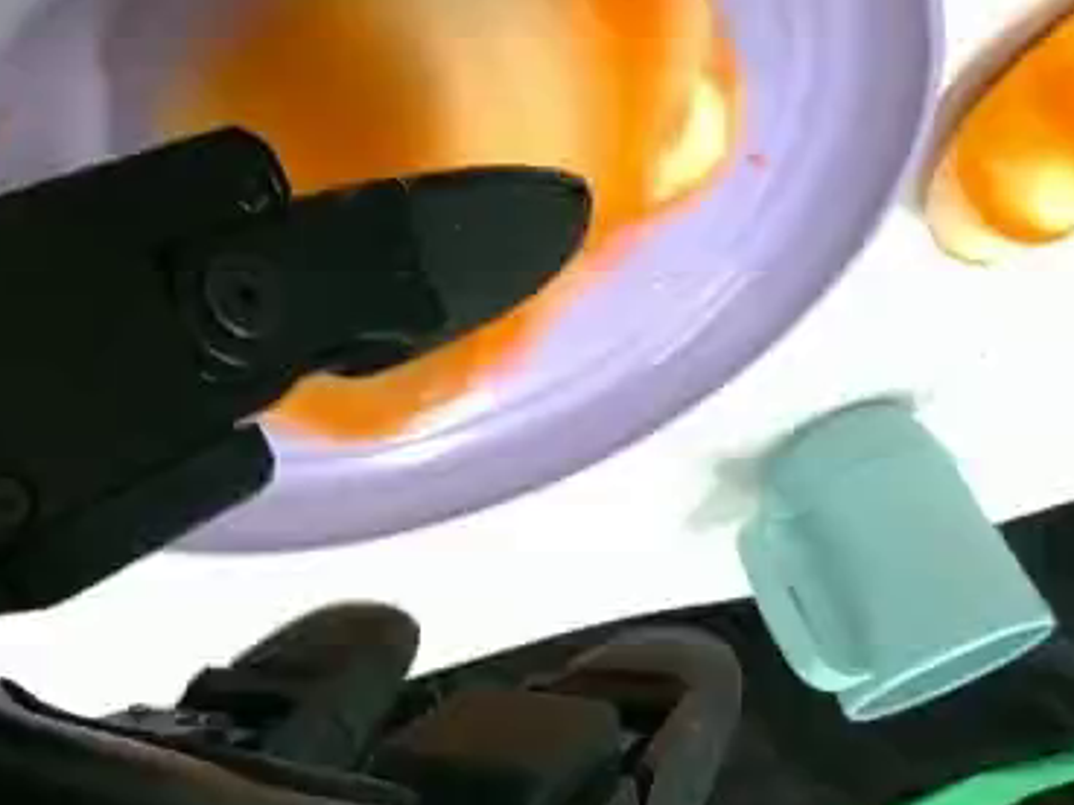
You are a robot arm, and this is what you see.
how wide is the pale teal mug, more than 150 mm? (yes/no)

No

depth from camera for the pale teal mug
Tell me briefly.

382 mm.

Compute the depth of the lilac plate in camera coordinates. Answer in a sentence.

The depth is 236 mm.

